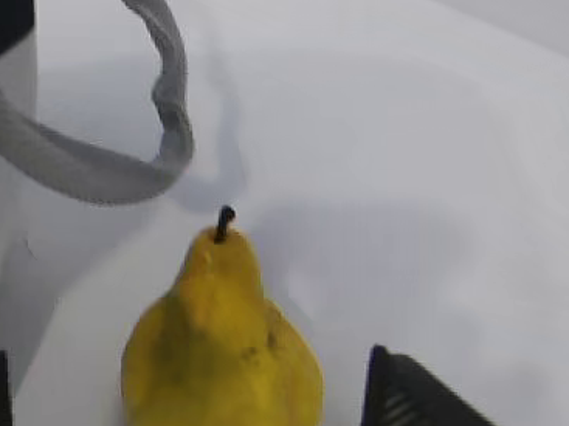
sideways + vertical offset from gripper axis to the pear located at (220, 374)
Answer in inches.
0.5 to the right, 2.5 down
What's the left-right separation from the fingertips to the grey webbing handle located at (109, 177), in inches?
0.7 to the left
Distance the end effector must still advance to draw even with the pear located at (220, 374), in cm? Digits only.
10.1
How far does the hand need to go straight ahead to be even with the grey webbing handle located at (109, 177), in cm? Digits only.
9.3
